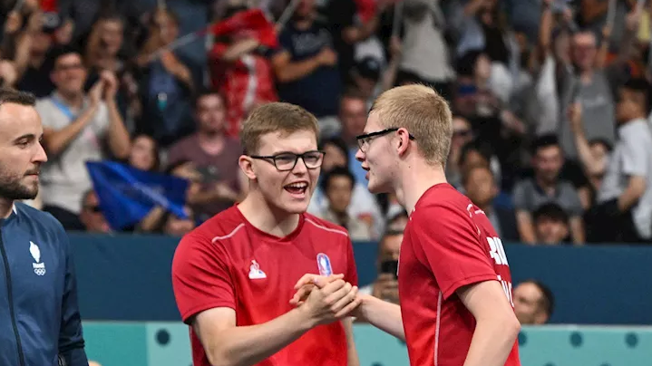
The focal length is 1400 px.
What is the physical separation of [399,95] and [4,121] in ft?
4.77

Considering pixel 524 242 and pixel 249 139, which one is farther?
pixel 524 242

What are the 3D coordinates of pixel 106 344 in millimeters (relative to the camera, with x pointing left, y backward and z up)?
(1271, -8090, -937)

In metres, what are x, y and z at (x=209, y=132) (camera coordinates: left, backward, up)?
(0.93, -11.26, 0.40)

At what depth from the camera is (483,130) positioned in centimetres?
1287

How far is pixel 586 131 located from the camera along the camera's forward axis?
13.1m

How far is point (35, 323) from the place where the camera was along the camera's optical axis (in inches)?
201

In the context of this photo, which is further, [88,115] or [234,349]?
[88,115]

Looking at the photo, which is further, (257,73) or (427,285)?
(257,73)

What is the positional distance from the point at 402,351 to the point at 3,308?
4.02 meters

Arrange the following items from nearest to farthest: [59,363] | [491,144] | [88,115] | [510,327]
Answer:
1. [510,327]
2. [59,363]
3. [88,115]
4. [491,144]

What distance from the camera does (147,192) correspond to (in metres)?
10.7

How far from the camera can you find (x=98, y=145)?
35.4 feet

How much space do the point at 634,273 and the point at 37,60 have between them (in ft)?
17.0

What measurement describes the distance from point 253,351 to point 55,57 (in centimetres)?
653

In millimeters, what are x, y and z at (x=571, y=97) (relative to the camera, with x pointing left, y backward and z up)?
(-2302, -13216, 803)

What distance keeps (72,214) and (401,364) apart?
3.15 m

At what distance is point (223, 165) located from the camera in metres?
11.2

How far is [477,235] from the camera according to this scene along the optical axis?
4619mm

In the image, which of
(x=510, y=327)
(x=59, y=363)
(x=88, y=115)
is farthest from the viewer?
(x=88, y=115)

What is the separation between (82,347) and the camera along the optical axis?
5404mm

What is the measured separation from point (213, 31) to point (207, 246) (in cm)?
694

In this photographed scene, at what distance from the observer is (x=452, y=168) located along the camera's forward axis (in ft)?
39.8
